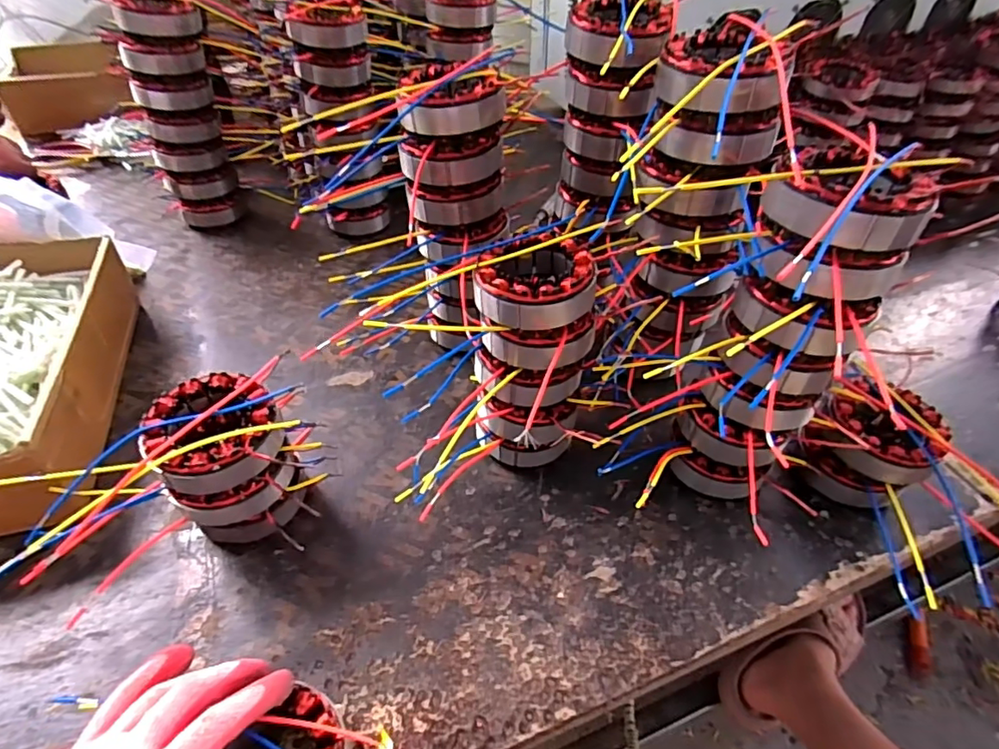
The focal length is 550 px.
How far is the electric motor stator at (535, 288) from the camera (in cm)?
40.0
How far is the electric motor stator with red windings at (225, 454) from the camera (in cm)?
38.7
